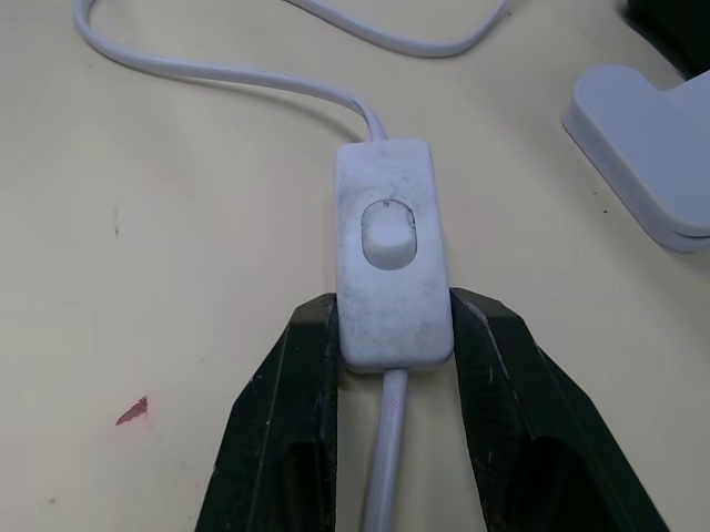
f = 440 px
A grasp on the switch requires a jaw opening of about 0.011 m.
